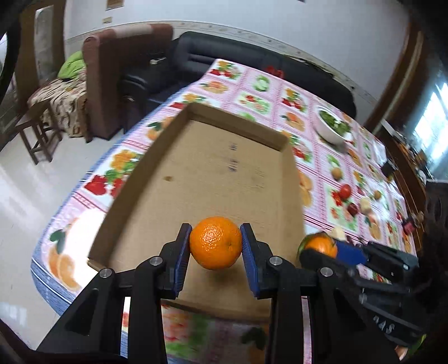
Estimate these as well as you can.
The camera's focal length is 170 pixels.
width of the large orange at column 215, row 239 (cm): 3.3
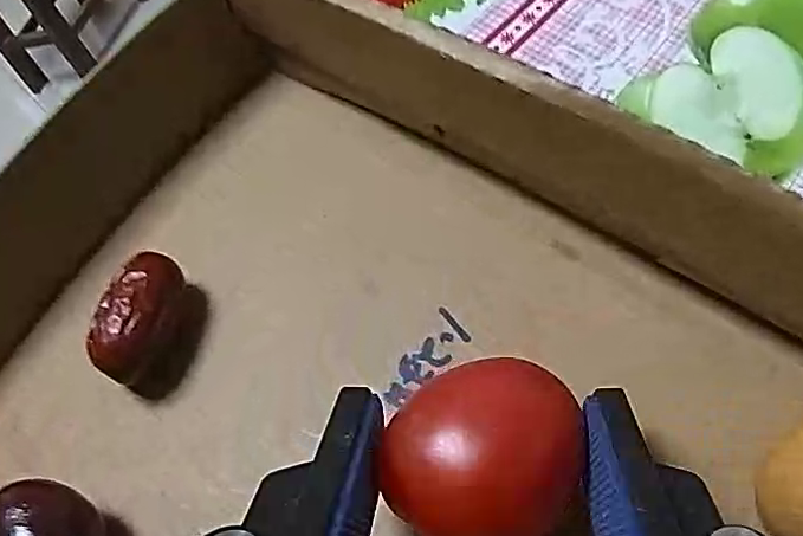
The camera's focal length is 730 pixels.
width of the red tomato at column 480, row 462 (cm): 3.1
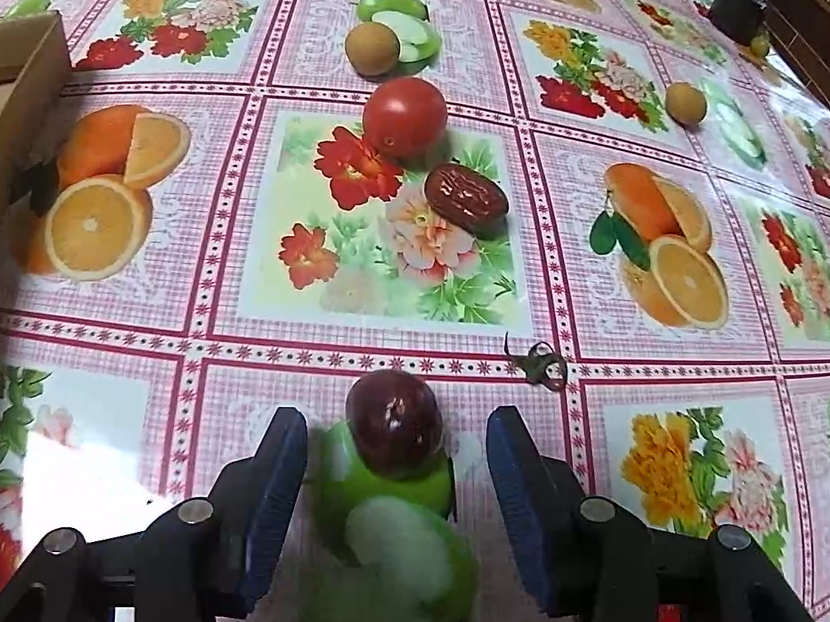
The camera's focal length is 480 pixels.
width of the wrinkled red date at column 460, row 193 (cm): 2.0
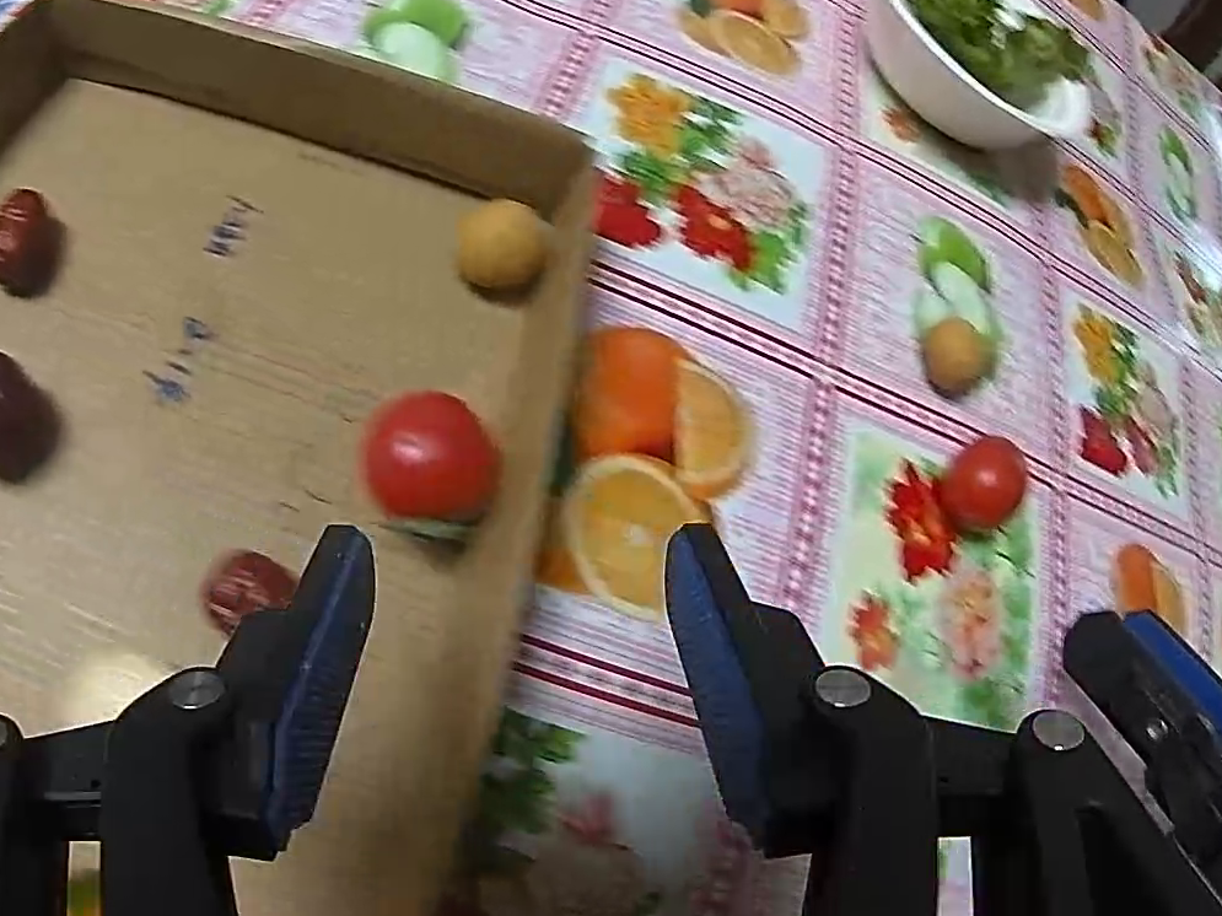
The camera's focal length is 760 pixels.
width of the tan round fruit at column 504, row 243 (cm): 2.7
